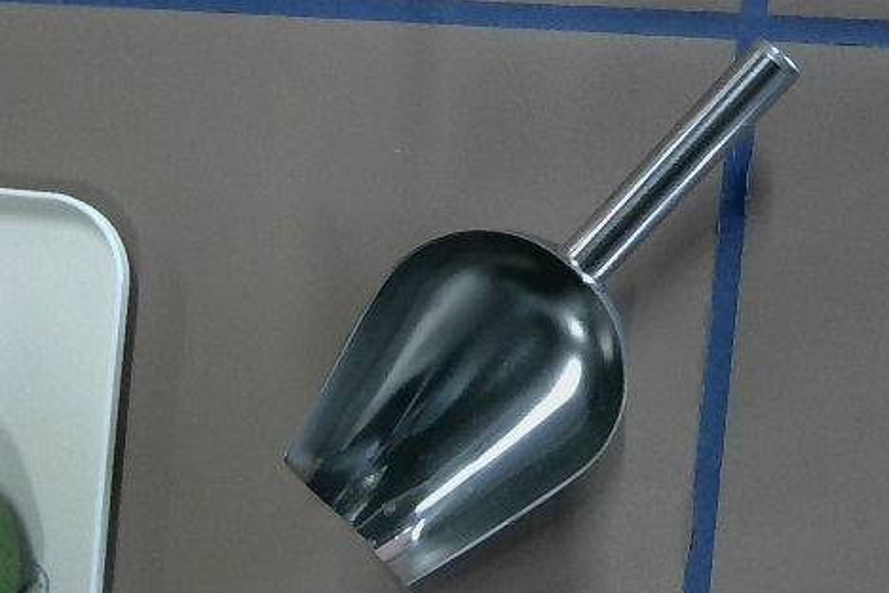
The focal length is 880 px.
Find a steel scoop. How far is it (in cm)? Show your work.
Pixel: (472, 396)
Opposite edges: (340, 515), (794, 70)
Size in the image = √((794 − 340)² + (515 − 70)²) = 636 px
Actual size ≈ 23.4 cm
Depth = focal length × actual size / size in the image = 880 × 23.4 / 636 = 32.4 cm
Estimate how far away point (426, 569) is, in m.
0.332
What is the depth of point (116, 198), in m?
0.372
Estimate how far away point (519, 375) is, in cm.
31.9
